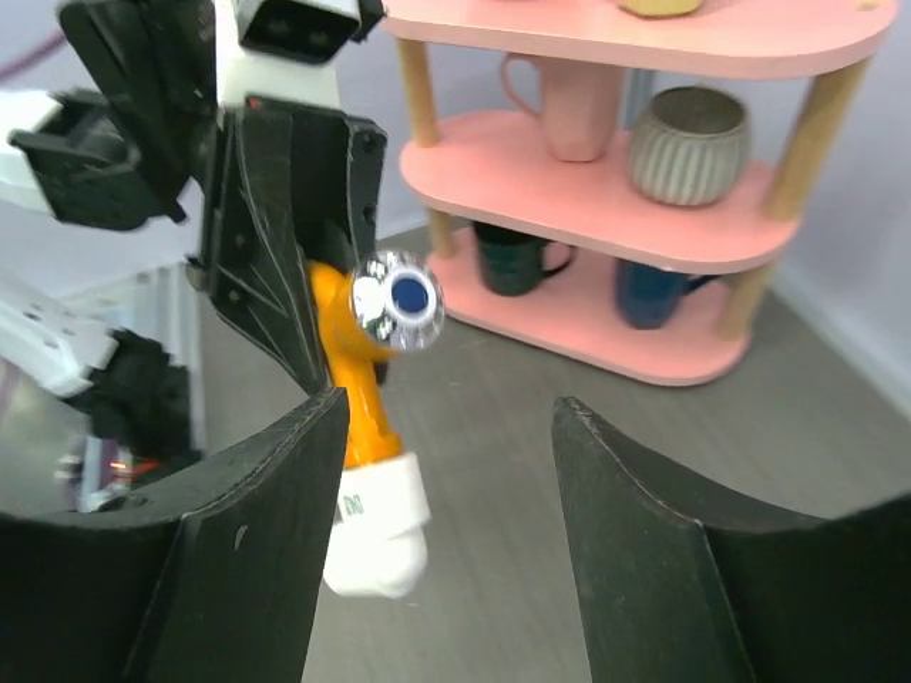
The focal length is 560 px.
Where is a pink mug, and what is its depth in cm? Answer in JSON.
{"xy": [580, 91], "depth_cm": 49.5}
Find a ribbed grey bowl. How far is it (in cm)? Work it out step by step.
Location: (681, 134)
Endpoints: (631, 146), (749, 146)
Size in the image = 749 − 631 = 118 px
Real size ≈ 9.4 cm
Distance from the camera = focal length × real size / size in the image = 560 × 9.4 / 118 = 44.6 cm
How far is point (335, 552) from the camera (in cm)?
22.6
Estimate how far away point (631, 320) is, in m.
0.620
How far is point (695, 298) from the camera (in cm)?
64.8
